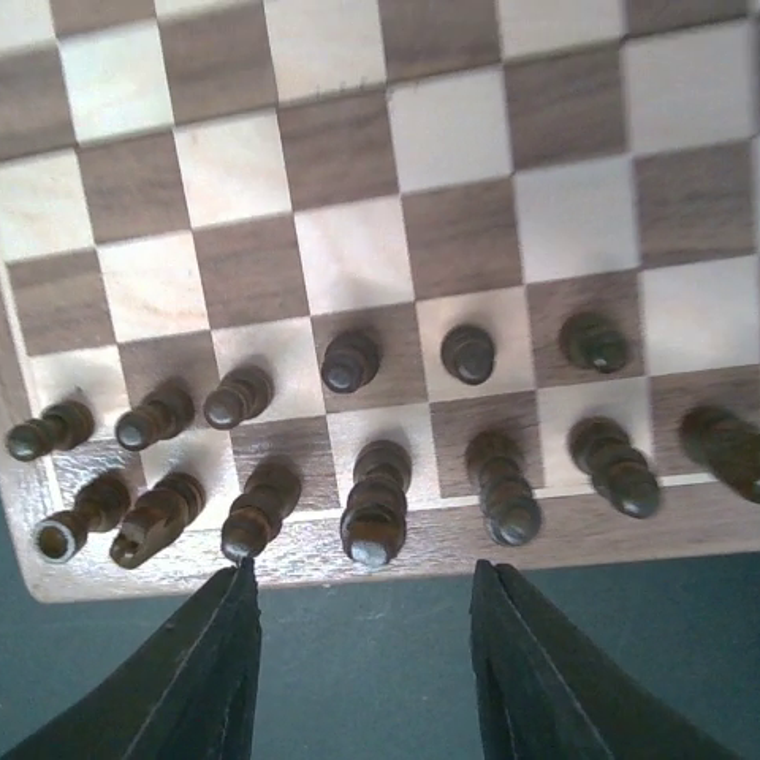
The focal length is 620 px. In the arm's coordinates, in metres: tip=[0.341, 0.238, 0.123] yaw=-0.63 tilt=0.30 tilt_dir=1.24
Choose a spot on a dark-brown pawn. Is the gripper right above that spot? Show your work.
Dark-brown pawn: pixel (62, 428)
Going straight down, the gripper lands at: (384, 482)
Error right in the image ≈ -0.097 m
Error up in the image ≈ 0.005 m
Image right, in the arm's axes = (cos(yaw), sin(yaw)) = (cos(-0.63), sin(-0.63)) = (0.808, -0.589)
Image up, in the arm's axes = (-sin(yaw), cos(yaw)) = (0.589, 0.808)
Move = error right * image right + error up * image up = -0.097 * (0.808, -0.589) + 0.005 * (0.589, 0.808) = (-0.075, 0.061) m
Target = tip + move = (0.341, 0.238) + (-0.075, 0.061) = (0.266, 0.299) m
Length of the move = sqrt((-0.075)^2 + 0.061^2) = 0.097 m
Lined up (within 0.02 m)? 0.097 >= 0.02, so no
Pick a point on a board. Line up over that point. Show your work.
Board: pixel (174, 189)
Going straight down, the gripper lands at: (384, 482)
Error right in the image ≈ -0.063 m
Error up in the image ≈ 0.074 m
Image right, in the arm's axes = (cos(yaw), sin(yaw)) = (cos(-0.63), sin(-0.63)) = (0.808, -0.589)
Image up, in the arm's axes = (-sin(yaw), cos(yaw)) = (0.589, 0.808)
Move = error right * image right + error up * image up = -0.063 * (0.808, -0.589) + 0.074 * (0.589, 0.808) = (-0.007, 0.097) m
Target = tip + move = (0.341, 0.238) + (-0.007, 0.097) = (0.334, 0.335) m
Length of the move = sqrt((-0.007)^2 + 0.097^2) = 0.097 m
Lined up to begin with (within 0.02 m)? 0.097 >= 0.02, so no
